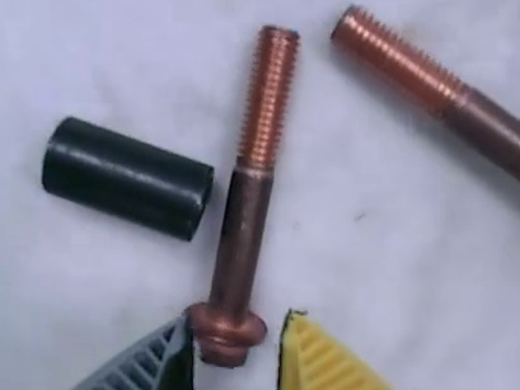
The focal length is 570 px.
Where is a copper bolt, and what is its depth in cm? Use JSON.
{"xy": [226, 327], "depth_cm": 13.2}
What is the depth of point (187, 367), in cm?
12.2
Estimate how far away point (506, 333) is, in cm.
14.4
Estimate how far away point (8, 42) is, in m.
0.130
